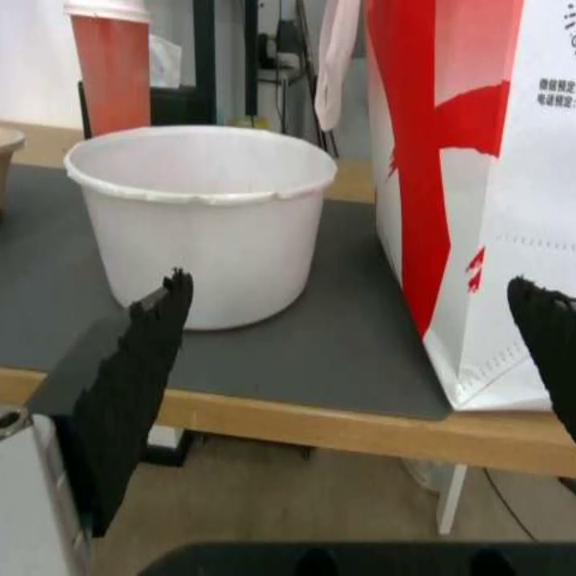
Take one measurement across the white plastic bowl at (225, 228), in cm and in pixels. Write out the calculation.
Actual span ≈ 18.4 cm
Edge pixels: (92, 228), (318, 228)
Span in the image = 318 - 92 = 226 px
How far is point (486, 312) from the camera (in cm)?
24.2
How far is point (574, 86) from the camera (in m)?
0.20
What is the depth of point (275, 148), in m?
0.44
